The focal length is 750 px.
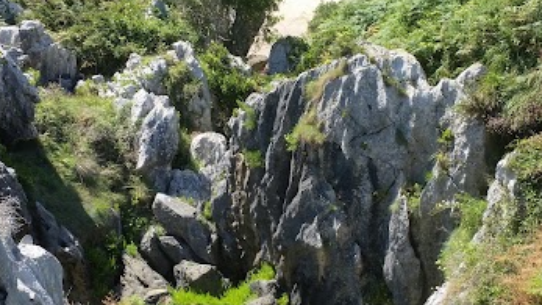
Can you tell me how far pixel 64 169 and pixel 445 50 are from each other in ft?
46.8

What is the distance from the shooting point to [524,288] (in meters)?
13.7

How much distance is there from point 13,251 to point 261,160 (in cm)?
963

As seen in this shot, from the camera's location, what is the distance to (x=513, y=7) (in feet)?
67.3

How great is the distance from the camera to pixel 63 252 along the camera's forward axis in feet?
74.8

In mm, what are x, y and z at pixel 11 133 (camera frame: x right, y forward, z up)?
(-9133, 27126, 676)

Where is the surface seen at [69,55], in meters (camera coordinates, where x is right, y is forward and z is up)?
(-9.38, 35.56, 4.53)

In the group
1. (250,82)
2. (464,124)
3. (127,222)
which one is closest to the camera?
(464,124)

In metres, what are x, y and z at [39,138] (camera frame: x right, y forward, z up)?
(-8.50, 28.26, 0.53)

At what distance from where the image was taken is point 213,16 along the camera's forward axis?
45.6m

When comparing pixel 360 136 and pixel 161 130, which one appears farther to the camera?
pixel 161 130

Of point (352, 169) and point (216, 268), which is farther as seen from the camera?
point (216, 268)

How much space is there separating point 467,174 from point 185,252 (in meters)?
10.5

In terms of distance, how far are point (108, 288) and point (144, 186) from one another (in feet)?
19.3

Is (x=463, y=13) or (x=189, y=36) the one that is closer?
(x=463, y=13)

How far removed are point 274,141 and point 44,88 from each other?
602 inches

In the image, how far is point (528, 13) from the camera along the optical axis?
773 inches

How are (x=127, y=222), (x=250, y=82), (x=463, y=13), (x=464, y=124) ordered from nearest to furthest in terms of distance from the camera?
(x=464, y=124) → (x=463, y=13) → (x=127, y=222) → (x=250, y=82)

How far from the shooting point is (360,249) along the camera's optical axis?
19.1 metres

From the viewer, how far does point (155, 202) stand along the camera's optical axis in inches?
1032

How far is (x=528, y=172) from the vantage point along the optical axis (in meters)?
15.5

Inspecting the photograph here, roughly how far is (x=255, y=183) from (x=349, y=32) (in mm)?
9132

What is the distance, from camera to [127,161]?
96.1 ft
